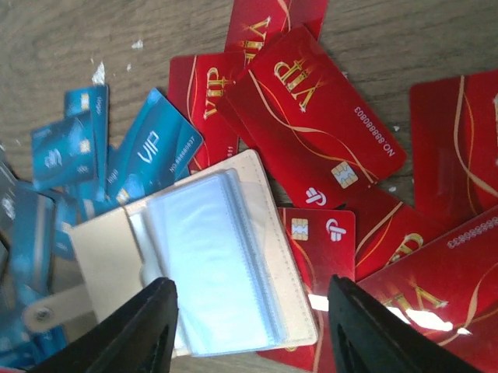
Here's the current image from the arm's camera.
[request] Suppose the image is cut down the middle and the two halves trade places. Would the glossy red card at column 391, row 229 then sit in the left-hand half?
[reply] Yes.
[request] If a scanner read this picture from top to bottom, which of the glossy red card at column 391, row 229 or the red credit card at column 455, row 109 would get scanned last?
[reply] The glossy red card.
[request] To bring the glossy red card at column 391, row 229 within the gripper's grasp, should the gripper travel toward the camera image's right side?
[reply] Yes.
